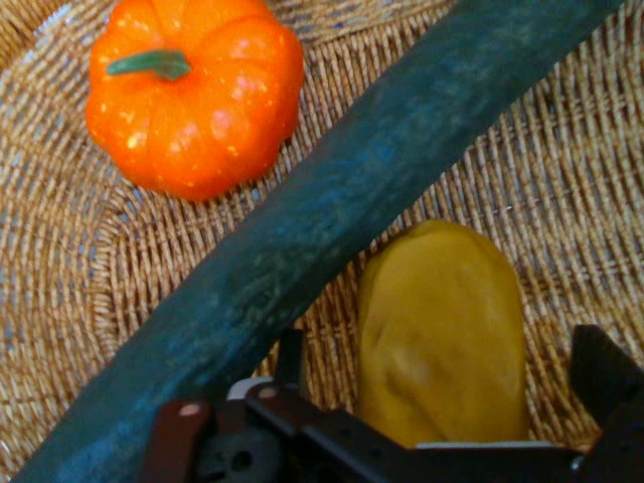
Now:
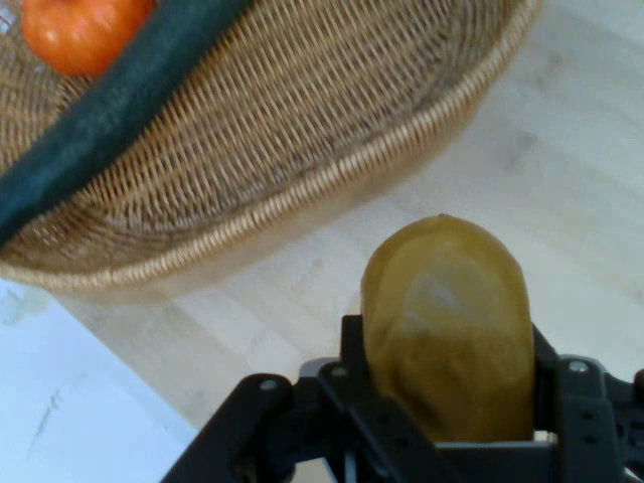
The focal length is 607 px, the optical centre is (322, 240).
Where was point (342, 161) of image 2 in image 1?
out of view
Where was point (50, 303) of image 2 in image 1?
out of view
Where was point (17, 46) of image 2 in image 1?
[72, 112]
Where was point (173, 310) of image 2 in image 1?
out of view
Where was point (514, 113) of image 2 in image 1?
out of view
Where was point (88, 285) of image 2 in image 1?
out of view
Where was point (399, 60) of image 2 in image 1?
out of view
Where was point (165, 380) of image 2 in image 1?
out of view
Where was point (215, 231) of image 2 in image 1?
out of view
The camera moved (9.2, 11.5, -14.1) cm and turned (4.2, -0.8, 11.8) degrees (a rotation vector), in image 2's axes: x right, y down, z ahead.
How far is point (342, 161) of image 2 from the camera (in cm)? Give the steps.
Same point in image 1: out of view, so can't triangulate
Depth by eye ≈ 26.3 cm
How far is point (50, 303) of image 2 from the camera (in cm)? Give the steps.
Same point in image 1: out of view, so can't triangulate
Depth by eye ≈ 36.7 cm
